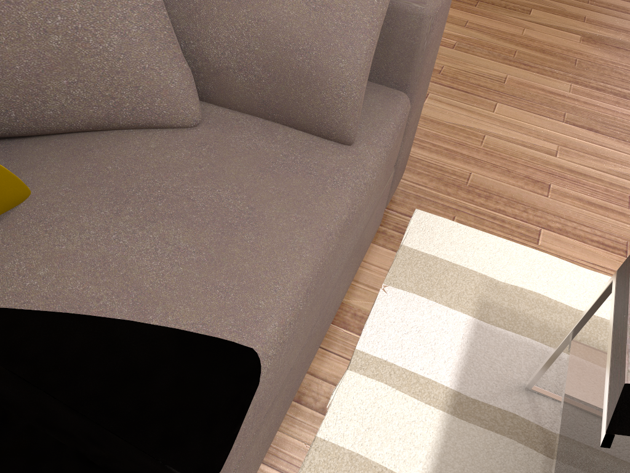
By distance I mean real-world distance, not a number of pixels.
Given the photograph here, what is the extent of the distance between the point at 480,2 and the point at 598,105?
99cm

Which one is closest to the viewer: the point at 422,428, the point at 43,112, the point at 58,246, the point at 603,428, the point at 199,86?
the point at 603,428

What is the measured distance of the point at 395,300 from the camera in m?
1.63

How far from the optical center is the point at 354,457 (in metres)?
1.30

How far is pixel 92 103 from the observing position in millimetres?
1058

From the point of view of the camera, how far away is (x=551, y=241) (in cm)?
185

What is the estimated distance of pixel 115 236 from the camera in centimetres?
96

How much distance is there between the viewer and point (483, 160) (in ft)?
6.91

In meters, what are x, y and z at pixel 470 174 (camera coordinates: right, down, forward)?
(0.58, -0.23, 2.04)

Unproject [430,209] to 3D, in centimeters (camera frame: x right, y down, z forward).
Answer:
(40, -9, 190)

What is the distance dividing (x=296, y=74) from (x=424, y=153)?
1078mm

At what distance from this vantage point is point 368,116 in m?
1.30

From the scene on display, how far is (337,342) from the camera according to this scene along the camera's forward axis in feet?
4.98

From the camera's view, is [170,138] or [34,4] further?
[170,138]

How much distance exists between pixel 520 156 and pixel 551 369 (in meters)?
0.94

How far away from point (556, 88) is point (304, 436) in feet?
6.54

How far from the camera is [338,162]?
1.17m

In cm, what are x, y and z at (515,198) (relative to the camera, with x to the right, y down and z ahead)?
(73, -14, 198)

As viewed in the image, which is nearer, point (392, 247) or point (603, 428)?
point (603, 428)

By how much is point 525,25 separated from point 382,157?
2124 mm

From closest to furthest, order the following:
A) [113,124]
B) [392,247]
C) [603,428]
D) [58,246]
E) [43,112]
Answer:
1. [603,428]
2. [58,246]
3. [43,112]
4. [113,124]
5. [392,247]

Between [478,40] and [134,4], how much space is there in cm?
215
